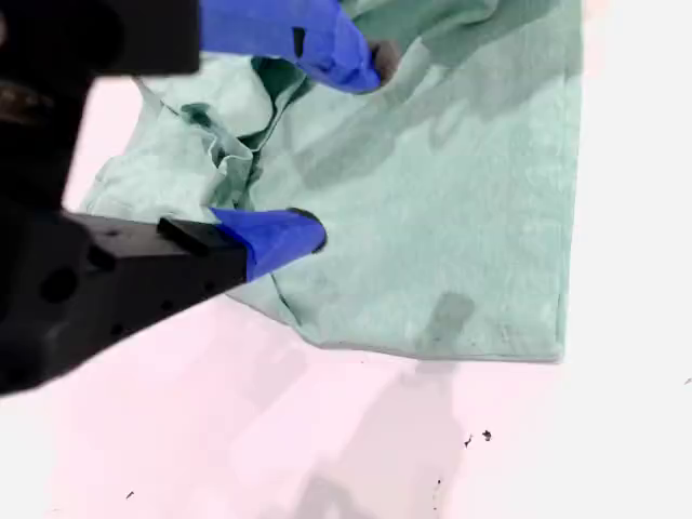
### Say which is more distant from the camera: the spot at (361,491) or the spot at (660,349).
The spot at (361,491).

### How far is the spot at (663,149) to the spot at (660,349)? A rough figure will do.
~58 millimetres.

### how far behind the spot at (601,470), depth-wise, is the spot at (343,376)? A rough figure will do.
~49 millimetres.

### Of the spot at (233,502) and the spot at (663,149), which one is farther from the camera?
The spot at (233,502).

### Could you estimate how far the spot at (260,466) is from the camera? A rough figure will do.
~176 millimetres.

